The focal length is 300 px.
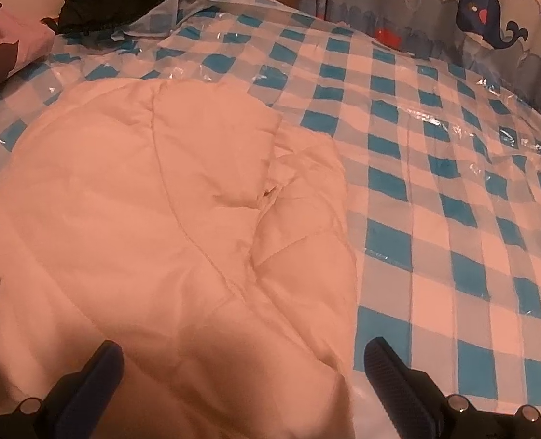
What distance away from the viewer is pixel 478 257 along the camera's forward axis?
0.302m

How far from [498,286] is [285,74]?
1.686 ft

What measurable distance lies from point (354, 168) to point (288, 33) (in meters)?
0.478

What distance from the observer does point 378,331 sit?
225 millimetres

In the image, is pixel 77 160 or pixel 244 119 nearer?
pixel 77 160

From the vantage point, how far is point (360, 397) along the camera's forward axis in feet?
0.591

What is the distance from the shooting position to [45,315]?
0.331 ft

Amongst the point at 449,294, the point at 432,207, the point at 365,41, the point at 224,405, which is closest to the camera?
the point at 224,405

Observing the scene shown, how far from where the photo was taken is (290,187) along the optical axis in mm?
225

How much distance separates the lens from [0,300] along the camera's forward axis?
96 millimetres

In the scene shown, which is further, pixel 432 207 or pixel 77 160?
pixel 432 207

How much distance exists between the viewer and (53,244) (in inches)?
4.68

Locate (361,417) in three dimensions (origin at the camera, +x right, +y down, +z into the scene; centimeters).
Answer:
(6.9, 13.7, 16.9)

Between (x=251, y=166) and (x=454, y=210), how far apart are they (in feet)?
1.029

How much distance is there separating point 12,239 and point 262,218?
0.518 feet

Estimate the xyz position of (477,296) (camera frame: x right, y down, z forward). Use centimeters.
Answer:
(23.1, 7.5, 26.2)

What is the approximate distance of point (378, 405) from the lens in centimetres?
17.6

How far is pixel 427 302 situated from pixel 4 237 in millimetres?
338

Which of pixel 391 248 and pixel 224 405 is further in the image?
pixel 391 248

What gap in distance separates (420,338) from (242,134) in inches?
8.74

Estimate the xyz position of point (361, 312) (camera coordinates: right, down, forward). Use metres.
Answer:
(0.079, 0.077, 0.236)

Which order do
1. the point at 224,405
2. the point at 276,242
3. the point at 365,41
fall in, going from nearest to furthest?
the point at 224,405, the point at 276,242, the point at 365,41

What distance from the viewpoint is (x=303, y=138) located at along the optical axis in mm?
301
